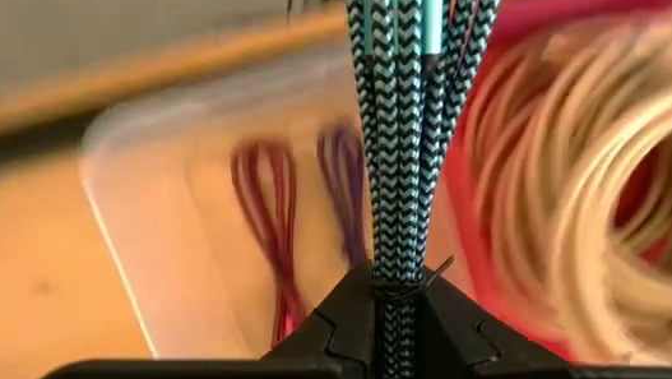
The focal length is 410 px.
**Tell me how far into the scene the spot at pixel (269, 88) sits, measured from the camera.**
0.232 m.

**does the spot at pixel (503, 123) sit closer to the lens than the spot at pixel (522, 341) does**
Nope.

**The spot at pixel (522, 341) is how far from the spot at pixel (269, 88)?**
0.199 m.

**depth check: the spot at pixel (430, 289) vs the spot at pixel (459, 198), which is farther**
The spot at pixel (459, 198).

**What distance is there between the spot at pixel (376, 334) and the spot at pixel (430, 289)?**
0.015 m.

